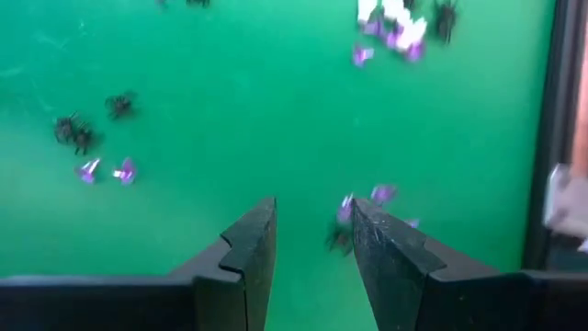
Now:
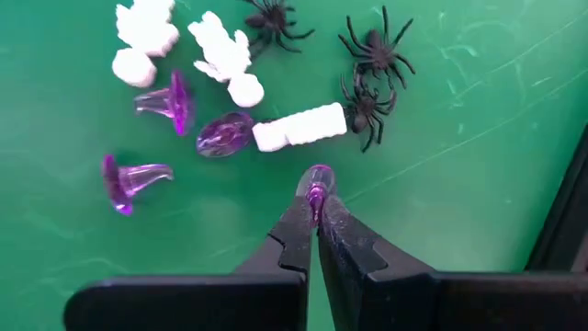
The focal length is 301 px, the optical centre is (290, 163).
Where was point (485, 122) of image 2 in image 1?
[501, 30]
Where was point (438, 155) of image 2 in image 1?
[483, 43]
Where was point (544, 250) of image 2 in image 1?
[549, 82]
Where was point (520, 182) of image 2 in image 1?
[526, 54]
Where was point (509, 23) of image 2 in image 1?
out of view
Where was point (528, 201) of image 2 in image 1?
[533, 62]
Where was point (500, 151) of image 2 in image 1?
[512, 41]
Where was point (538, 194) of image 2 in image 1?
[537, 59]
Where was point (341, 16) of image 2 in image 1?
out of view
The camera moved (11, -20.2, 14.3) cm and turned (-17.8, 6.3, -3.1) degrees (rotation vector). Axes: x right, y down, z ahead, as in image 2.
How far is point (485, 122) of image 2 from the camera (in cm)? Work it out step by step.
Same point in image 1: (501, 30)
Lens distortion: small
Without the rotation = (501, 30) rotated by (17.8, -6.3, 3.1) degrees = (501, -73)
Shift in y = -73 - 122 = -195 px
Pixels from centre = -73 - 163 = -236 px
Depth = (focal length × move down - pixels from centre × move ahead) / shift = (301 × (-20.2) - (-236) × 14.3) / (-195) = (-6080.2 - (-3374.8)) / (-195) = -2705.4 / (-195) = 13.9 cm
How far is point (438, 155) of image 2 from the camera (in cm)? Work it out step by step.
Same point in image 1: (483, 43)
Lens distortion: small
Without the rotation = (483, 43) rotated by (17.8, -6.3, 3.1) degrees = (479, -59)
Shift in y = -59 - 155 = -214 px
Pixels from centre = -59 - 163 = -222 px
Depth = (focal length × move down - pixels from centre × move ahead) / shift = (301 × (-20.2) - (-222) × 14.3) / (-214) = (-6080.2 - (-3174.6)) / (-214) = -2905.6 / (-214) = 13.6 cm
